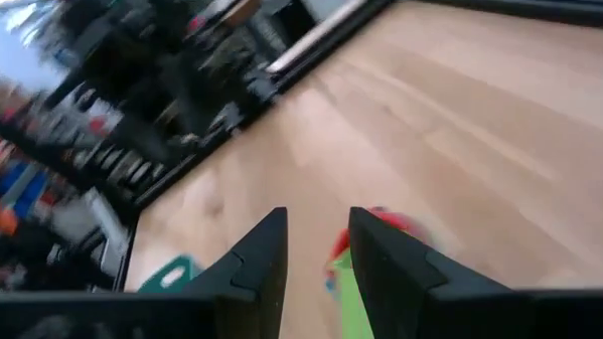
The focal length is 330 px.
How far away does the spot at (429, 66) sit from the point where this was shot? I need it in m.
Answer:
0.446 m
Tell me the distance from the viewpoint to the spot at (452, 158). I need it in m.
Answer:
0.331 m
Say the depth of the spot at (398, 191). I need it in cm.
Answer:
34.4 cm
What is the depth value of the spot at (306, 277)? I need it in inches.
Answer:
13.4 in
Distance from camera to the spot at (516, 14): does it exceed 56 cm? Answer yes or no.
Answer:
no
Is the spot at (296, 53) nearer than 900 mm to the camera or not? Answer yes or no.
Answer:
yes
